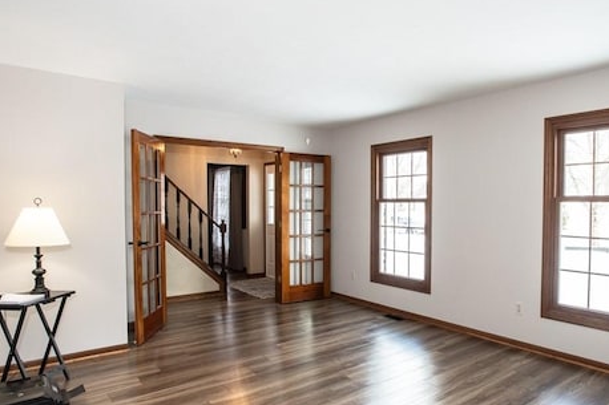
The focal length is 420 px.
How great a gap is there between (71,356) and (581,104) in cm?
514

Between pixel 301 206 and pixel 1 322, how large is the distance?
13.0 ft

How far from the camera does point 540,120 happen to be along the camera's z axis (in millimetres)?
3904

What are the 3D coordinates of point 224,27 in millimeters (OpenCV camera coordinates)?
(-518, -1157, 2958)

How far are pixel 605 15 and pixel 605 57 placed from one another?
2.87ft

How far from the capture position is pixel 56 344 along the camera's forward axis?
388 cm

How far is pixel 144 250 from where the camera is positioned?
469 centimetres

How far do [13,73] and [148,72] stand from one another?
3.47ft

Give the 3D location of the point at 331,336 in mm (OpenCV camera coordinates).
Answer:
(308, 1478, 4584)

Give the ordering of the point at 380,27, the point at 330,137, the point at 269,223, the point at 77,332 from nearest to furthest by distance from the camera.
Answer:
the point at 380,27 < the point at 77,332 < the point at 330,137 < the point at 269,223

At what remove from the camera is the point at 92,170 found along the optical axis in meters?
4.21

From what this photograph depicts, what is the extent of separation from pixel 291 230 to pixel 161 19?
399cm

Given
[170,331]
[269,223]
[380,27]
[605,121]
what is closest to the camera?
[380,27]

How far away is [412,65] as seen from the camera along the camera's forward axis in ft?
11.7

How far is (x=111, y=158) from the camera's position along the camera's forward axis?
431 centimetres

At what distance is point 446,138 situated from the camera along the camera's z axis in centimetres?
486

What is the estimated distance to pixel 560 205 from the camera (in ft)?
12.4

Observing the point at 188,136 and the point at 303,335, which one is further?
the point at 188,136

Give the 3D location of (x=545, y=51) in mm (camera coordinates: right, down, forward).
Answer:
(1835, -1149, 3108)

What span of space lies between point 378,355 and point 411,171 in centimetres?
250

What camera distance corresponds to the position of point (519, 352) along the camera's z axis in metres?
3.88

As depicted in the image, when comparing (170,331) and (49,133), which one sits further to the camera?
(170,331)

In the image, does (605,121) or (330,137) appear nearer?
(605,121)
